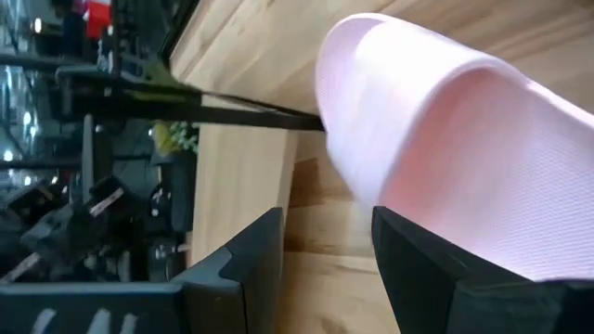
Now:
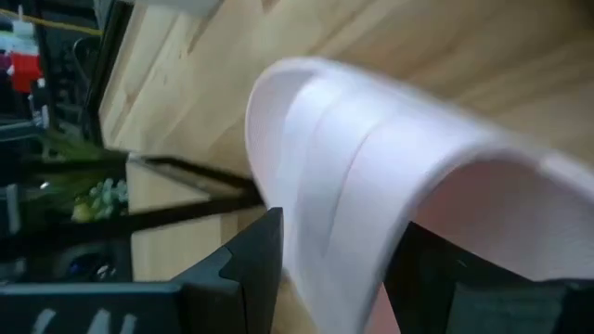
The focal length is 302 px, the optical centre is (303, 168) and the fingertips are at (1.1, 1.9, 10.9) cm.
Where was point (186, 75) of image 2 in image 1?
[262, 27]
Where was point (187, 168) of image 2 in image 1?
[254, 103]
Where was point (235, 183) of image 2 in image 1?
[296, 114]
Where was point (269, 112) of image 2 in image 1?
[338, 51]
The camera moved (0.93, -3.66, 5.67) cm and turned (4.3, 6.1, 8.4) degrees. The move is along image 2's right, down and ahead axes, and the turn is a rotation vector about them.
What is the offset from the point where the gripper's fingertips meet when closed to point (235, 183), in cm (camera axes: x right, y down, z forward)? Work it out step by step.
In image 1: (296, 114)
Lens distortion: small
Without the rotation = (296, 114) rotated by (-4.3, -6.1, -8.4) degrees = (258, 141)
Shift in y = 141 - 183 = -42 px
Pixels from centre = 141 - 168 = -27 px
Depth = (focal length * move down - pixels from centre * move ahead) / shift = (302 * (-3.66) - (-27) * 5.67) / (-42) = (-1105.32 - (-153.09)) / (-42) = -952.23 / (-42) = 22.7 cm
Right of the camera = (x - centre x) * depth / focal length = (235 - 303) * 22.7 / 302 = -5.1 cm
Down from the camera = (y - centre y) * depth / focal length = (183 - 168) * 22.7 / 302 = 1.1 cm
From the fingertips = (right, down, depth) - fingertips = (-5.1, 1.1, 22.7) - (1.1, 1.9, 10.9) = (-6.2, -0.8, 11.8) cm
Between the fingers? no
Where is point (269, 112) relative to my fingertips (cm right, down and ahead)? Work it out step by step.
In image 1: (338, 51)
Lens distortion: small
Without the rotation = (338, 51) rotated by (-4.3, -6.1, -8.4) degrees = (290, 75)
Shift in y = 75 - 112 = -37 px
Pixels from centre = 75 - 168 = -93 px
Depth = (focal length * move down - pixels from centre * move ahead) / shift = (302 * (-3.66) - (-93) * 5.67) / (-37) = (-1105.32 - (-527.31)) / (-37) = -578.01 / (-37) = 15.6 cm
Right of the camera = (x - centre x) * depth / focal length = (269 - 303) * 15.6 / 302 = -1.8 cm
Down from the camera = (y - centre y) * depth / focal length = (112 - 168) * 15.6 / 302 = -2.9 cm
From the fingertips = (right, down, depth) - fingertips = (-1.8, -2.9, 15.6) - (1.1, 1.9, 10.9) = (-2.9, -4.8, 4.7) cm
Between the fingers? no
